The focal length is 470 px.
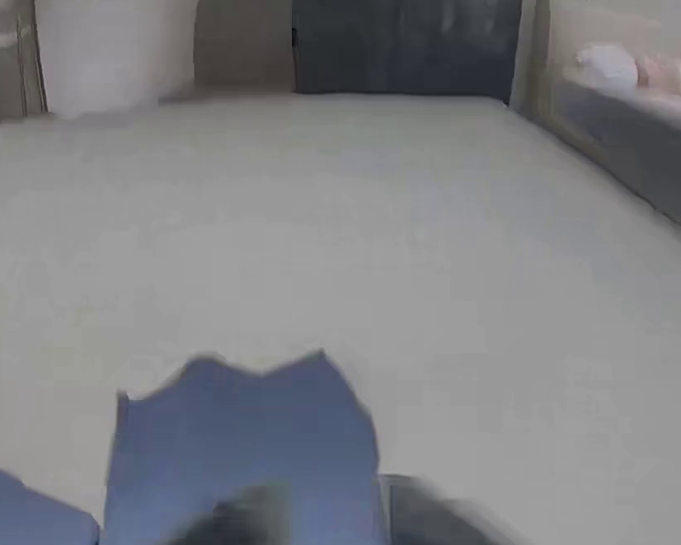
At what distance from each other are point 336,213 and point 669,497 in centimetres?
42.0

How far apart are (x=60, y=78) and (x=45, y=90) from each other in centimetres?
11.7

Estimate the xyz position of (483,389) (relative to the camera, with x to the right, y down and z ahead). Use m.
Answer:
(0.096, 0.078, 0.298)

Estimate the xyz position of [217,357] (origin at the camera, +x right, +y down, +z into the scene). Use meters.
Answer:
(-0.086, 0.059, 0.317)

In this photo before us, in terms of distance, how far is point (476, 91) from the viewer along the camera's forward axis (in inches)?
104.27

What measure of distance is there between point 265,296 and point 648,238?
467 millimetres

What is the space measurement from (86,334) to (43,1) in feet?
8.803

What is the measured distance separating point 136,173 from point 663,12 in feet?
10.954

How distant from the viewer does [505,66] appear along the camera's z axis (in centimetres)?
256.8

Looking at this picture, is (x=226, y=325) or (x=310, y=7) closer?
(x=226, y=325)

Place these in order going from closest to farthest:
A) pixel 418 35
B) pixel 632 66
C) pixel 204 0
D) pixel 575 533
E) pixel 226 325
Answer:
pixel 575 533, pixel 226 325, pixel 204 0, pixel 632 66, pixel 418 35

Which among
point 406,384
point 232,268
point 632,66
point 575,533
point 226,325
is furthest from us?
point 632,66

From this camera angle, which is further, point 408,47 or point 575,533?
point 408,47

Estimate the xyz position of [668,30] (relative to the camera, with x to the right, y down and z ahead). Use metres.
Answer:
(2.052, -1.530, 2.219)

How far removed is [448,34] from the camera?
96.06 inches

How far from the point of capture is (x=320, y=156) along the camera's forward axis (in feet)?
2.292

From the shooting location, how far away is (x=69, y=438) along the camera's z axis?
24.8 centimetres

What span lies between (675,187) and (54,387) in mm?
1901

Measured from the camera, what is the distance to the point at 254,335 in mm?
341

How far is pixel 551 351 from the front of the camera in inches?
13.02

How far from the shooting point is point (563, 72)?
226.7 centimetres

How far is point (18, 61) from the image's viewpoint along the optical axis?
1966 millimetres
